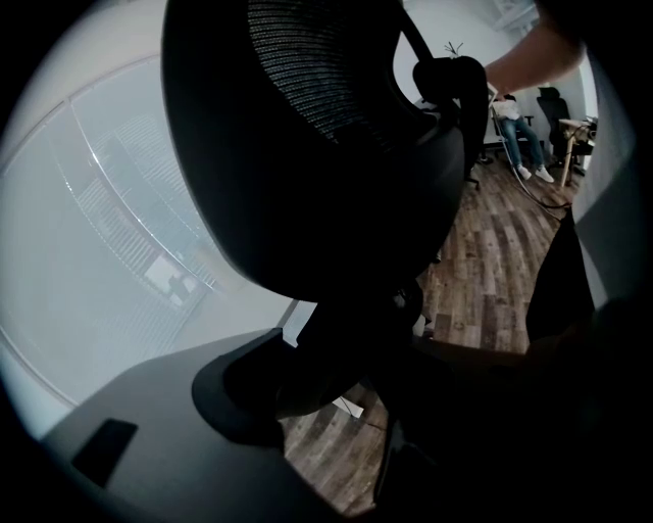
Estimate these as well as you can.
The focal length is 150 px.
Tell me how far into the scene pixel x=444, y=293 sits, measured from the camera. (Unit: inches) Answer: 36 in.
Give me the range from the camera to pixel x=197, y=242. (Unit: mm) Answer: 613 mm.
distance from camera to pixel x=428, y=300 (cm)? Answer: 95 cm.
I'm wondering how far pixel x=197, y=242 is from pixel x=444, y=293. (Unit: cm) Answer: 152 cm.
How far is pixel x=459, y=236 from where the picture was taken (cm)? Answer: 110 cm.
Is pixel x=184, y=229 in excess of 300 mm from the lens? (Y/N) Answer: Y.
